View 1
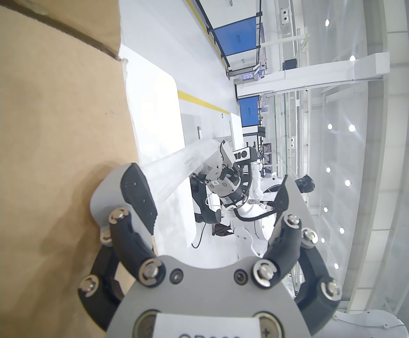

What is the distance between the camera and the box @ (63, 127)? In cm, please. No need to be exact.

8 centimetres

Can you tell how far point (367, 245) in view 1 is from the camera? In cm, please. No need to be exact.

456 centimetres

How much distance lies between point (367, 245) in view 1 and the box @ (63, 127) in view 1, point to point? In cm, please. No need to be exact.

740 centimetres

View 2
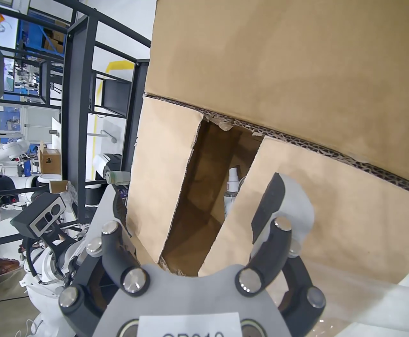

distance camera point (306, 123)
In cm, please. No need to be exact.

9 centimetres

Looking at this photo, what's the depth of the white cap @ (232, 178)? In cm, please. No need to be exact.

28 centimetres

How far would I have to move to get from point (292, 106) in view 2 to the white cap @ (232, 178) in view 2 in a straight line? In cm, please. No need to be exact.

19 centimetres

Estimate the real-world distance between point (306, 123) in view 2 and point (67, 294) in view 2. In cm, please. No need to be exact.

15 centimetres

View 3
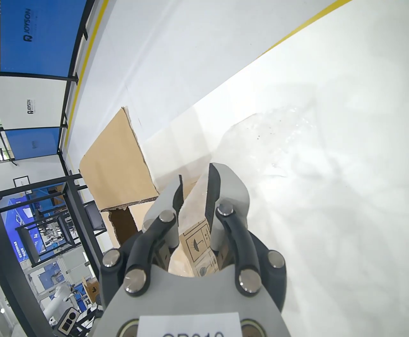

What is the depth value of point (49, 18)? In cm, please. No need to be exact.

102 centimetres

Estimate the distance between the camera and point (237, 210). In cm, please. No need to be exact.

9 centimetres

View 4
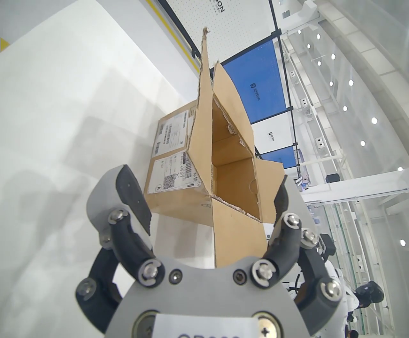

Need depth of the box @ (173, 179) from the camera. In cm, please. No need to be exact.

28 centimetres

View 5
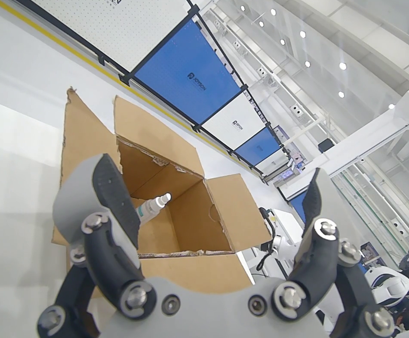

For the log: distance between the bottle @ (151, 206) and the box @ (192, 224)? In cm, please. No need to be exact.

18 centimetres

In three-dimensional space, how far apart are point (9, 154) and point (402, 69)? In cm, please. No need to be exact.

678 centimetres

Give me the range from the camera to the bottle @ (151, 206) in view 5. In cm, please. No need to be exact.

45 centimetres

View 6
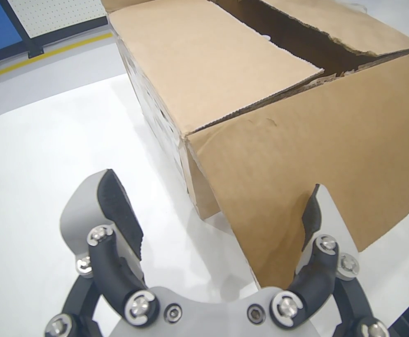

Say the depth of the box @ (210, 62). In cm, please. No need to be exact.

17 centimetres

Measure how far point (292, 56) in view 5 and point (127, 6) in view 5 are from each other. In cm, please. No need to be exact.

682 centimetres

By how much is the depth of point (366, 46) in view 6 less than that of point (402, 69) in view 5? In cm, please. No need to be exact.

408 centimetres

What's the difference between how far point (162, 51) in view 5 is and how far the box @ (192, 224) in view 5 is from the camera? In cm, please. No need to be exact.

173 centimetres

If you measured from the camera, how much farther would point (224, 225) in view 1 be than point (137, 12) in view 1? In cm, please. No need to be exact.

135 centimetres

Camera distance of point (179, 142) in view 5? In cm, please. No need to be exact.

60 centimetres

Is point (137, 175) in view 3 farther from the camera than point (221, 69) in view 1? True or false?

false

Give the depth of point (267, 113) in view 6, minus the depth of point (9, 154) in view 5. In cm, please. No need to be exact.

-24 centimetres

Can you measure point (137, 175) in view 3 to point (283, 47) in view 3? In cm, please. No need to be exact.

26 centimetres

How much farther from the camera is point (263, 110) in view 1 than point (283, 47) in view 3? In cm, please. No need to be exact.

639 centimetres

